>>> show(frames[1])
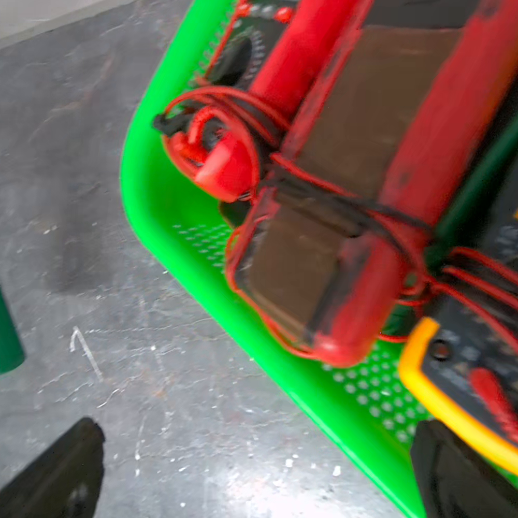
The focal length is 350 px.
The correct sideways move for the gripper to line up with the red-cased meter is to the right.
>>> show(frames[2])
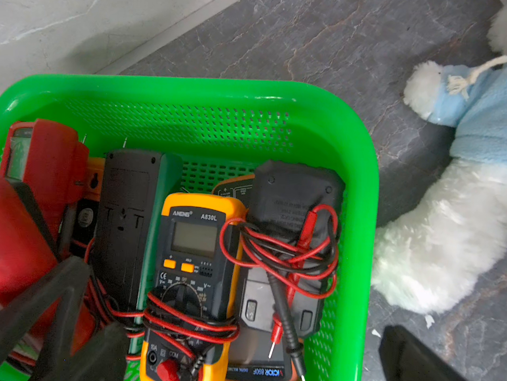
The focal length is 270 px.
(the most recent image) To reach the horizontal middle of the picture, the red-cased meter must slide right.
